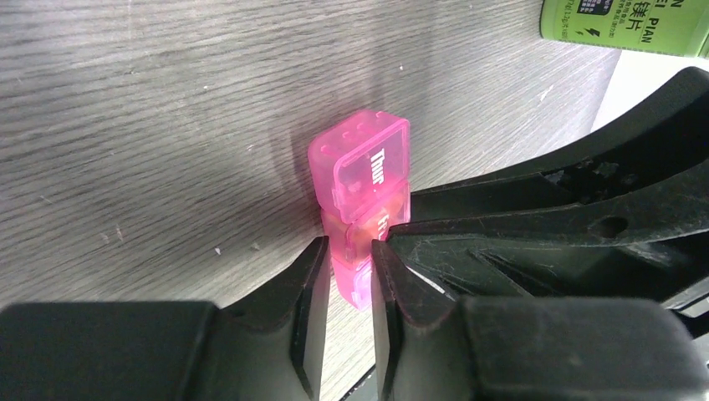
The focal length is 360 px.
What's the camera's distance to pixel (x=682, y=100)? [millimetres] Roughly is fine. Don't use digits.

one hundred eighteen millimetres

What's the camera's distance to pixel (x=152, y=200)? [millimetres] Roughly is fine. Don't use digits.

ninety-eight millimetres

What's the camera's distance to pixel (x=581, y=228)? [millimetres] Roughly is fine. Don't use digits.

one hundred nine millimetres

